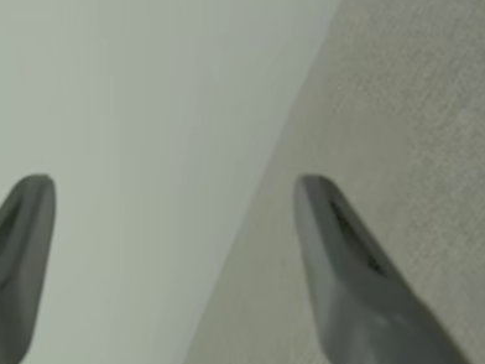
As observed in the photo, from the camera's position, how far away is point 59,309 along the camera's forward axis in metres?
0.83

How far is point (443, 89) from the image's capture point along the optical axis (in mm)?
266

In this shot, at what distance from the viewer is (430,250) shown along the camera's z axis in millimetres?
252

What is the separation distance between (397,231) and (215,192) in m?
0.48

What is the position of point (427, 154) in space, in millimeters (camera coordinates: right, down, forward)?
(78, -12, 268)

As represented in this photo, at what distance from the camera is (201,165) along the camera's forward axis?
72.0 cm

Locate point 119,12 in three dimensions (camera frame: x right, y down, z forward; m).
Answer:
(-0.127, -0.176, 0.607)

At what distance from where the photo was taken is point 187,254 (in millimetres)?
798

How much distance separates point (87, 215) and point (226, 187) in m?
0.18

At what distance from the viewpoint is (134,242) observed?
0.78 metres

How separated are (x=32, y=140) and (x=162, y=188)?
6.53 inches

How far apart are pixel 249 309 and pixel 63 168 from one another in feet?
1.20

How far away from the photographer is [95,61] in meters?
0.64

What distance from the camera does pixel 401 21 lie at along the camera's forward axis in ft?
1.05

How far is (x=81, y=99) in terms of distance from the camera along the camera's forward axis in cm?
66.0

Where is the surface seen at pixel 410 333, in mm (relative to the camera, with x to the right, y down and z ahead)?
(20, 18, 77)

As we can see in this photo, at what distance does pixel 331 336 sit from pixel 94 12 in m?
0.58
